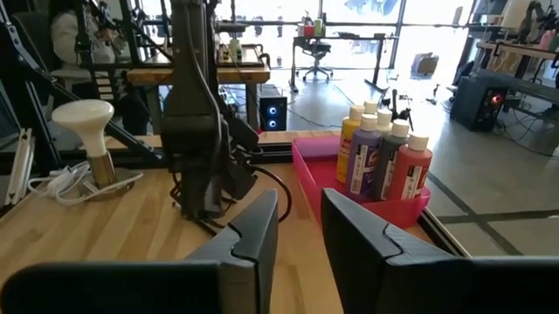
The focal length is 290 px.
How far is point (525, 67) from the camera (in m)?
2.842
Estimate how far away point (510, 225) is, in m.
1.708
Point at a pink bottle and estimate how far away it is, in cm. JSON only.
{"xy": [414, 153], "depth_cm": 42.9}
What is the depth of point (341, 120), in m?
3.139
